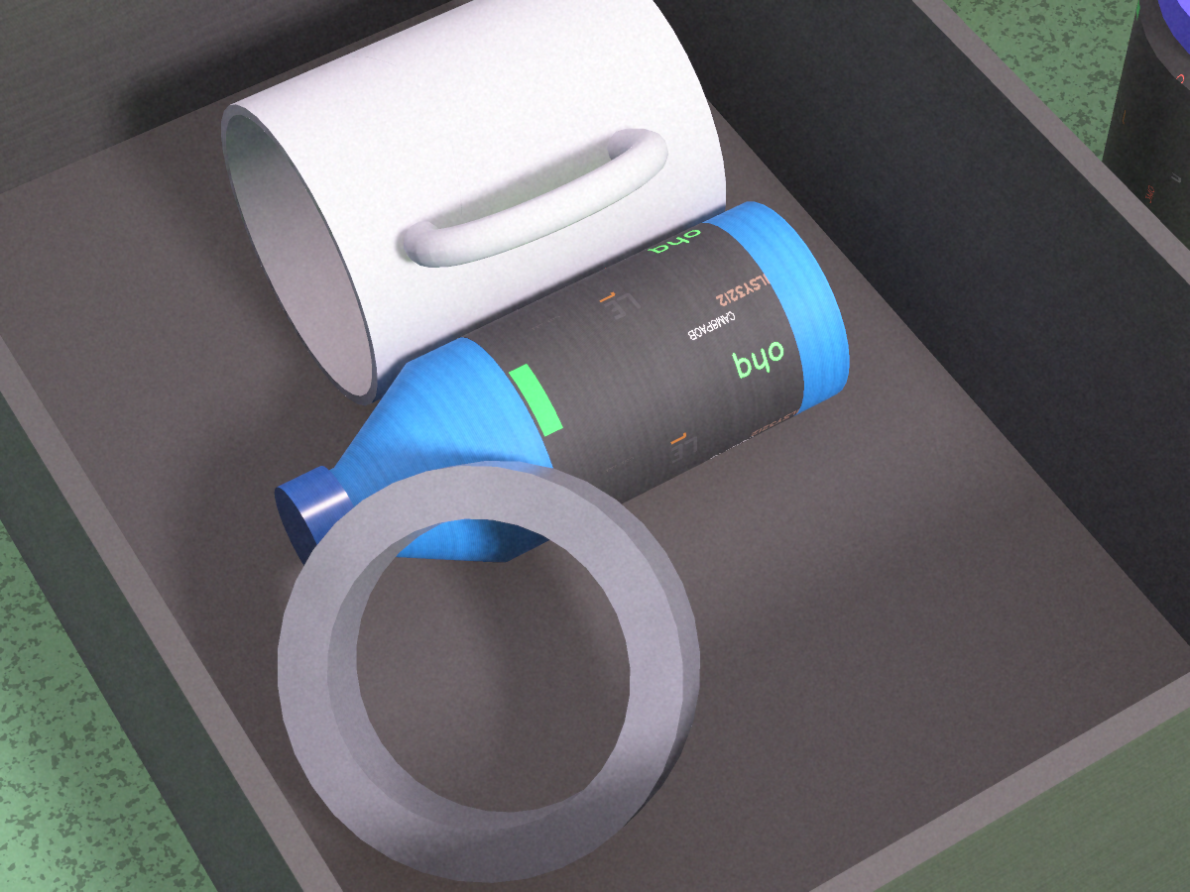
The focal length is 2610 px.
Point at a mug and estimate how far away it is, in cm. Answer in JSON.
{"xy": [454, 167], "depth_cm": 68.7}
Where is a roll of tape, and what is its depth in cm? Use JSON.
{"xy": [346, 727], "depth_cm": 64.7}
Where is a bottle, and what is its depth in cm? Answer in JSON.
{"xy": [602, 382], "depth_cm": 68.0}
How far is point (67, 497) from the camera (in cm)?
58.4
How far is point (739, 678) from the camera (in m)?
0.692
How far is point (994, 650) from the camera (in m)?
0.697
